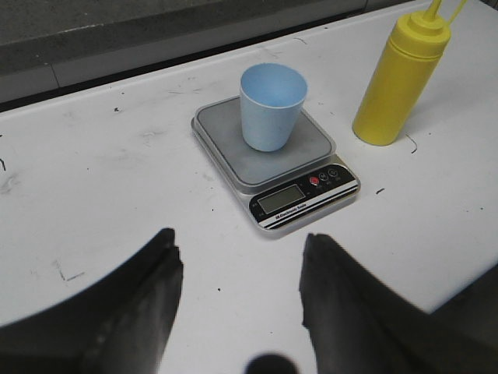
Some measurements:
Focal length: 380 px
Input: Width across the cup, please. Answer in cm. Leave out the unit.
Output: 6.6
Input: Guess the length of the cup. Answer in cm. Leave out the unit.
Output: 10.0
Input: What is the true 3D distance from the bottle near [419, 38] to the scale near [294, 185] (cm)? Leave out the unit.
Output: 20.8
